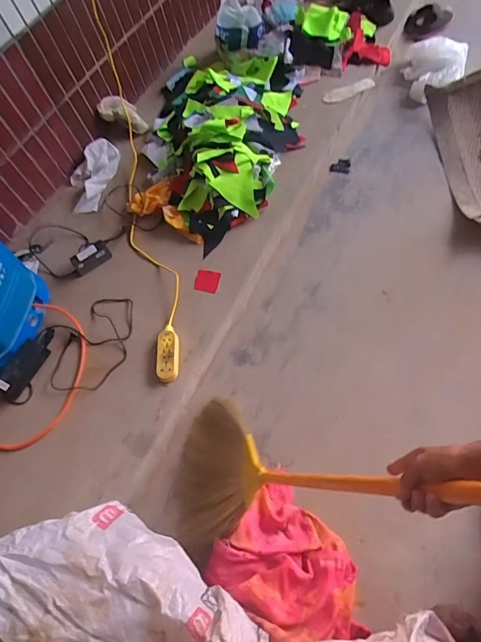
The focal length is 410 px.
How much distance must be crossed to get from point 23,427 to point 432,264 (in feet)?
4.295

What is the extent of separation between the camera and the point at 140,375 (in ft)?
4.004

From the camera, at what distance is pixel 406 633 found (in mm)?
736

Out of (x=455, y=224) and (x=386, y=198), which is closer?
(x=455, y=224)

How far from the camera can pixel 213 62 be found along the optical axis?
6.790 feet

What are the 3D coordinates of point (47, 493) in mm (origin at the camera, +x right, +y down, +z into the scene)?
(-499, 444, 1072)

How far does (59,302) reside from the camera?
1.372 m

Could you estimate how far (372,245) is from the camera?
4.584ft

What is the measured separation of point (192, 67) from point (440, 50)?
1.124m

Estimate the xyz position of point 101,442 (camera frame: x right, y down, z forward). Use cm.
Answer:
(-37.6, 32.9, 112.5)

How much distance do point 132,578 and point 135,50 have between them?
6.816 feet

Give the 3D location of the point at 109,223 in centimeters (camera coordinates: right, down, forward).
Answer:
(-48.5, -36.0, 153.8)

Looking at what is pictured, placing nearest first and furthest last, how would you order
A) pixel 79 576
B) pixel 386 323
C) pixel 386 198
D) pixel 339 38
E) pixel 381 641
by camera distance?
1. pixel 381 641
2. pixel 79 576
3. pixel 386 323
4. pixel 386 198
5. pixel 339 38

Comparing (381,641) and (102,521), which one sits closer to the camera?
(381,641)

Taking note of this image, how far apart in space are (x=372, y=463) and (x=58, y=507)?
82.8 cm

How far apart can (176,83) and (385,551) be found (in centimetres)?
211.3

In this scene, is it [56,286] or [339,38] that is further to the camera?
[339,38]

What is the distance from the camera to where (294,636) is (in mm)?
851

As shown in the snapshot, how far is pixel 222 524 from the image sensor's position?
3.278 feet

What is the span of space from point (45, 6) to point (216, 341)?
1322mm

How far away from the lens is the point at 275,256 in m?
1.395

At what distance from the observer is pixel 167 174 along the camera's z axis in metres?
1.579

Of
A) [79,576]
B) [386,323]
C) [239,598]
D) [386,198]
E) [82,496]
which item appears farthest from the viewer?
[386,198]
